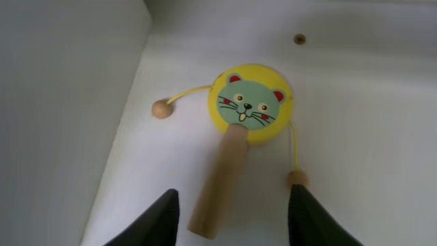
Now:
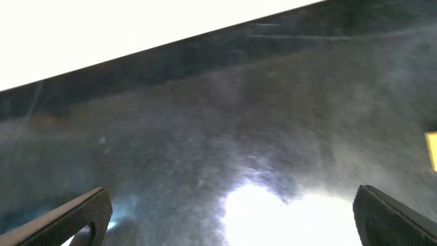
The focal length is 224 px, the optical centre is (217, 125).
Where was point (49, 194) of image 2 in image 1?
out of view
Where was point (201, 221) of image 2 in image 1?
out of view
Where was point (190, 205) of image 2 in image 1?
out of view
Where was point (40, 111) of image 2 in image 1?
out of view
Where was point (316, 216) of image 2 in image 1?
out of view
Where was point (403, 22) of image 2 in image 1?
out of view
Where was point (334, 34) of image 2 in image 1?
out of view
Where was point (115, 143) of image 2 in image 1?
out of view
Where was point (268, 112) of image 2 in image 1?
out of view
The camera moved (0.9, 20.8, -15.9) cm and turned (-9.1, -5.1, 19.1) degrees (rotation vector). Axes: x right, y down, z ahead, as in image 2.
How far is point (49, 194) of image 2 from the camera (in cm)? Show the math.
Same point in image 1: out of view, so can't triangulate
Depth ≈ 45.3 cm
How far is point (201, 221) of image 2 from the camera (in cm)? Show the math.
Same point in image 1: out of view, so can't triangulate
Depth ≈ 36.2 cm
